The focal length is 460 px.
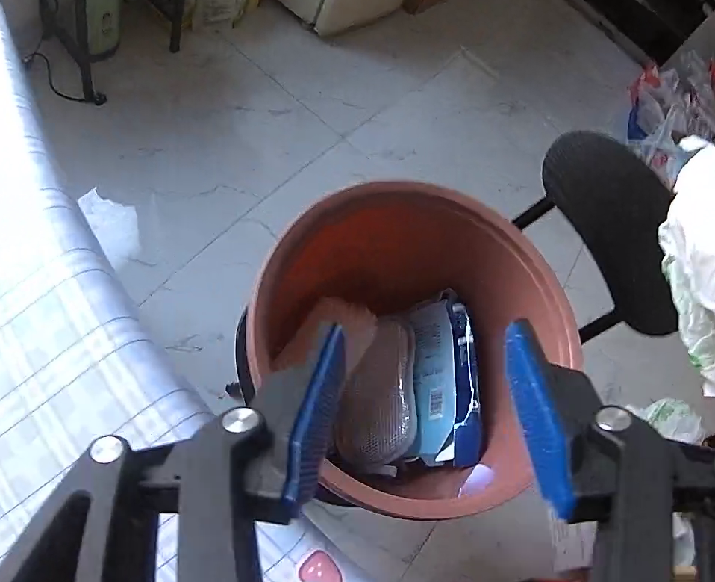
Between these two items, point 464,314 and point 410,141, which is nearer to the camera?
point 464,314

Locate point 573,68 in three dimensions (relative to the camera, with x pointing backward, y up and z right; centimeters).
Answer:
(-195.8, 112.1, 108.9)

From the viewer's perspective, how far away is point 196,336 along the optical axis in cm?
96.0

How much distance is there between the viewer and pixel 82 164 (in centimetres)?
100.4

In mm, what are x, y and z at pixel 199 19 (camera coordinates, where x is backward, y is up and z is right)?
(-1226, 831, -540)

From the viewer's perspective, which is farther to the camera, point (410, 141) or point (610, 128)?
point (610, 128)

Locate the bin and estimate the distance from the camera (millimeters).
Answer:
(411, 339), 470 millimeters

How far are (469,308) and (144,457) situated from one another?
395 mm

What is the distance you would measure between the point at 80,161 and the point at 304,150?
0.63 m

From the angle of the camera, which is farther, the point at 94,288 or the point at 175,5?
the point at 175,5

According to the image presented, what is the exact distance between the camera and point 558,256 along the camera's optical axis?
137.7 cm

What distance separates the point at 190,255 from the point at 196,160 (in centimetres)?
27.1

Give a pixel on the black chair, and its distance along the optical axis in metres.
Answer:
(613, 227), 0.425 metres

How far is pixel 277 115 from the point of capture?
1248mm

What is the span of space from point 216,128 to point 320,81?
39.3 centimetres

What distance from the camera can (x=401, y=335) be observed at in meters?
0.48

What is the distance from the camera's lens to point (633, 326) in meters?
0.42

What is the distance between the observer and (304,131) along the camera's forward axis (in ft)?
4.13

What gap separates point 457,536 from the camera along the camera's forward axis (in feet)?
3.08
